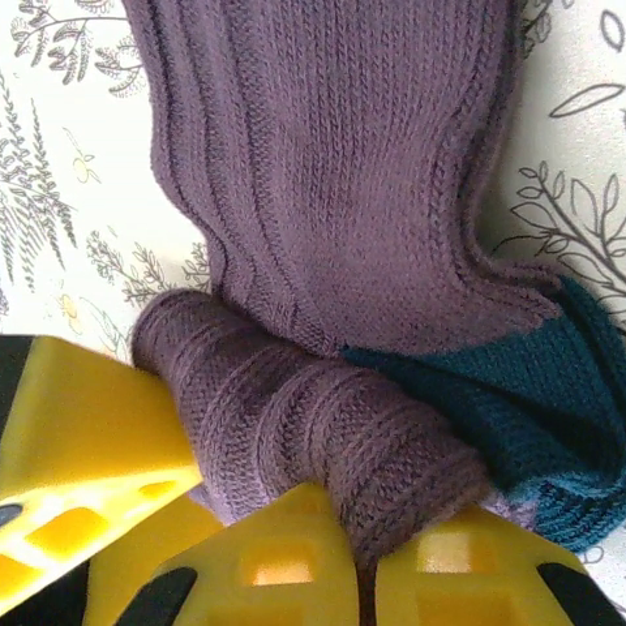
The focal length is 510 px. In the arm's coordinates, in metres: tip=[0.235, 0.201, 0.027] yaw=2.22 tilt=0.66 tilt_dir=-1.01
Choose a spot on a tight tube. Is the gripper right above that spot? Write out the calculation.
Tight tube: at (317, 431)
Going straight down, the gripper lands at: (423, 451)
Error right in the image: about -0.003 m
Error up in the image: about 0.020 m
Image right, in the arm's axes = (cos(yaw), sin(yaw)) = (cos(2.22), sin(2.22)) = (-0.605, 0.797)
Image up, in the arm's axes = (-sin(yaw), cos(yaw)) = (-0.797, -0.605)
Move = error right * image right + error up * image up = -0.003 * (-0.605, 0.797) + 0.020 * (-0.797, -0.605) = (-0.014, -0.014) m
Goal = tip + move = (0.235, 0.201) + (-0.014, -0.014) = (0.221, 0.187) m
Length of the move = sqrt((-0.014)^2 + (-0.014)^2) = 0.01980 m
Lined up (within 0.02 m)? 0.01980 < 0.02, so yes
